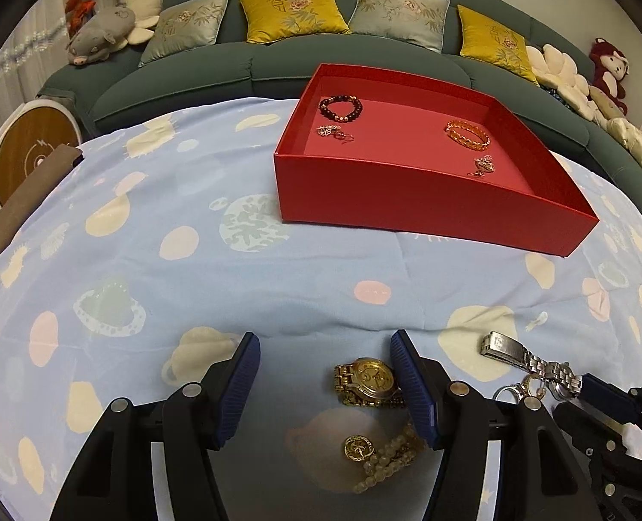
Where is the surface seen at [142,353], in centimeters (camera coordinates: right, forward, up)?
(-9.6, 11.2, -4.8)

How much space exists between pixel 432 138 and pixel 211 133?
0.236m

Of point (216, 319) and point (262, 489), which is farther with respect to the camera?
point (216, 319)

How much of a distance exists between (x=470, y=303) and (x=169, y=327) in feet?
0.544

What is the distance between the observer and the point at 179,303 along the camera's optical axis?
0.132 metres

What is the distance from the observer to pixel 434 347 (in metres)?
0.118

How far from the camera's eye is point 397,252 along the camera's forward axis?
0.500ft

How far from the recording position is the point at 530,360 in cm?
10.9

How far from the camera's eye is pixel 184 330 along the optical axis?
0.122 meters

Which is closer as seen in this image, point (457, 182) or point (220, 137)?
point (457, 182)

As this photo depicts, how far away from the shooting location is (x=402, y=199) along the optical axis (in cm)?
13.9

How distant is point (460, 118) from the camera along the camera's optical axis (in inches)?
11.35

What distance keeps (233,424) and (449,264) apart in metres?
0.141

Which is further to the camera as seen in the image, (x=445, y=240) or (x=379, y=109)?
(x=379, y=109)

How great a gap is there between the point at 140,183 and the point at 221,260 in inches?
5.18

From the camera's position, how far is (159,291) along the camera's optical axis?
0.446 feet

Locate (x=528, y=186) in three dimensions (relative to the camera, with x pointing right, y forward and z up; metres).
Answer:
(0.216, 0.208, 0.081)

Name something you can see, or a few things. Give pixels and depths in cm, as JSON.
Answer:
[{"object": "gold charm", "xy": [358, 448], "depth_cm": 9.1}, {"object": "desk", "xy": [196, 275], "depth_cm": 14.3}, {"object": "gold watch", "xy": [369, 382], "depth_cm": 10.1}]
